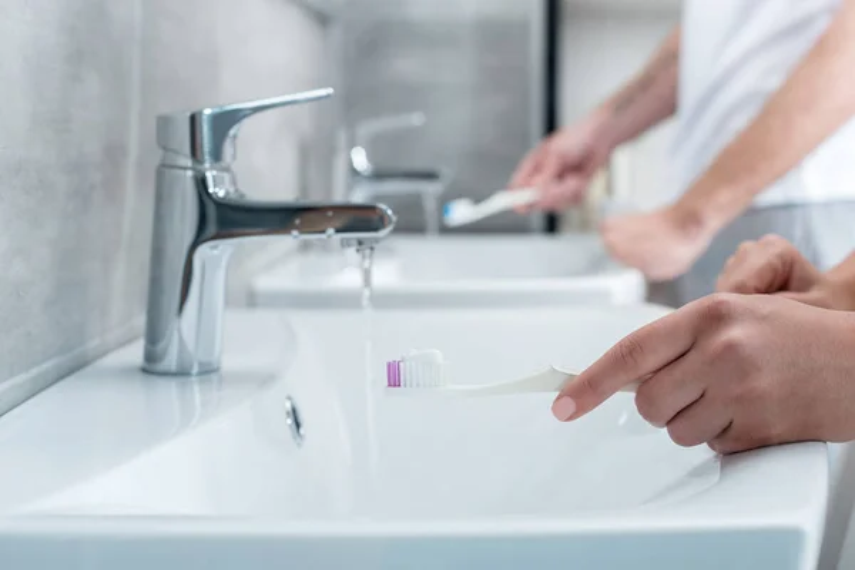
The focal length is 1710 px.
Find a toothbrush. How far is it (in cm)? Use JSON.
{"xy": [438, 382], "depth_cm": 86.6}
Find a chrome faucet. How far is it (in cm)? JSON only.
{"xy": [217, 228], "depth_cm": 98.8}
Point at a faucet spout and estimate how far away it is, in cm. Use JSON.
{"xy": [302, 220], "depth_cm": 96.9}
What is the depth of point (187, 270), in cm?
99.4
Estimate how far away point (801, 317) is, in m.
0.834
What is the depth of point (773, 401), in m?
0.813
